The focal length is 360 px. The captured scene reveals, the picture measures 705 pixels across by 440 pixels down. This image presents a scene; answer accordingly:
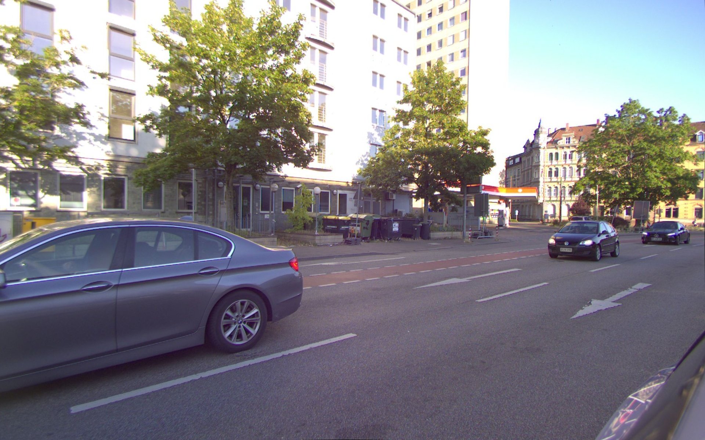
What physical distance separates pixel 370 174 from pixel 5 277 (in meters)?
23.4

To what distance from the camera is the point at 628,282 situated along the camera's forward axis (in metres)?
8.34

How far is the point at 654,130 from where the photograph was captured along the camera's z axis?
5050cm

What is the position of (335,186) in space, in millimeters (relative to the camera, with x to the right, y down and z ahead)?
(-925, -2018, 26078)

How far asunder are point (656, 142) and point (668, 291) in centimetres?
4785

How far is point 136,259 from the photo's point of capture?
135 inches

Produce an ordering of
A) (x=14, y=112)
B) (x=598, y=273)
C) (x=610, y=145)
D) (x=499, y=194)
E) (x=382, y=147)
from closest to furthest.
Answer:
(x=598, y=273), (x=14, y=112), (x=382, y=147), (x=499, y=194), (x=610, y=145)

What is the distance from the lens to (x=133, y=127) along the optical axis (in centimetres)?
1749

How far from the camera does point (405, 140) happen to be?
21.9m

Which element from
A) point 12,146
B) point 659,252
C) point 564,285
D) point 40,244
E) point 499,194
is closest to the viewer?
point 40,244

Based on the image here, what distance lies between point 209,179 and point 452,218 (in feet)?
60.2

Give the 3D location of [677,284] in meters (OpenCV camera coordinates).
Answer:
(7.43, 1.49, 8.23)

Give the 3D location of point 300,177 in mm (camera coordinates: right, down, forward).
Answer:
(-3125, -2437, 24009)

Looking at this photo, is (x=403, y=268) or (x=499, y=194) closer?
(x=403, y=268)

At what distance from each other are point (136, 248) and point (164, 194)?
656 inches

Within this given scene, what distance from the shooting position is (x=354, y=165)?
27381 millimetres

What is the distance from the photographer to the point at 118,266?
335cm

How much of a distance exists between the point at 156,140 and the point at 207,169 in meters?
2.73

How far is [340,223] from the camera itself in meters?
19.0

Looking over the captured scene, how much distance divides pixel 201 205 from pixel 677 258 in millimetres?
21142

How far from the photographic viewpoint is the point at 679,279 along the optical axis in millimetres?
8769

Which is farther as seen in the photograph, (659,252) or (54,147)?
(659,252)
